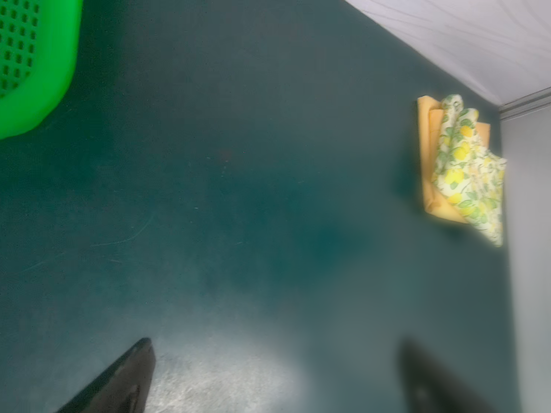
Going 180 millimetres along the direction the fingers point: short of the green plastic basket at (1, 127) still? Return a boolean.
False

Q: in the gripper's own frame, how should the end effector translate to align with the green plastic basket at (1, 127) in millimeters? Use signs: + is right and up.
-149, 68

